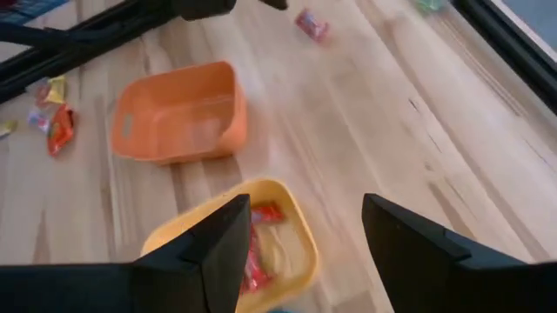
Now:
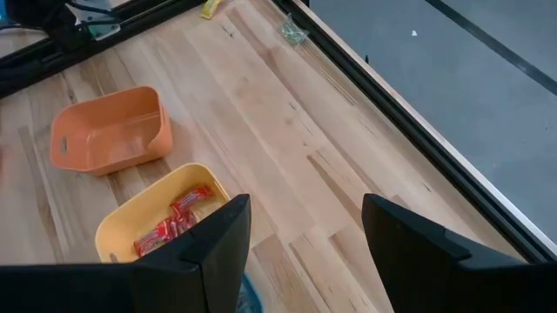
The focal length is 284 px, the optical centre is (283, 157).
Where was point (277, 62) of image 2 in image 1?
[398, 38]
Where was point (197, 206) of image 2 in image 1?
[267, 230]
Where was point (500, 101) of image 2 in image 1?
out of view
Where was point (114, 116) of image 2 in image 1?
[184, 95]
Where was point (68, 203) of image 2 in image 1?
[127, 192]
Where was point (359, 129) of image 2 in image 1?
[523, 156]
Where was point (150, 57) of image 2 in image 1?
[233, 24]
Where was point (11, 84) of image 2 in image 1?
[94, 49]
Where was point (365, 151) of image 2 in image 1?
[531, 193]
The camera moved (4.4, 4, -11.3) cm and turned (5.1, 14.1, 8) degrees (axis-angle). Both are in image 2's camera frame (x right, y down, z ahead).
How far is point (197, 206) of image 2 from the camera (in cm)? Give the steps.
Same point in image 1: (267, 230)
Lens distortion: small
Corrected for the turn = (267, 230) rotated by (-5.1, -14.1, -8) degrees = (206, 268)
Disparity in y = 268 − 206 = 62 px
Pixels from centre = 268 − 157 = 111 px
Depth = (focal length × move down − pixels from centre × move ahead) / disparity = (284 × 4 − 111 × (-11.3)) / 62 = (1136 − (-1254.3)) / 62 = 2390.3 / 62 = 38.6 cm
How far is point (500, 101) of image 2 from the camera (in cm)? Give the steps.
Same point in image 1: out of view, so can't triangulate
Depth by eye ≈ 151.6 cm
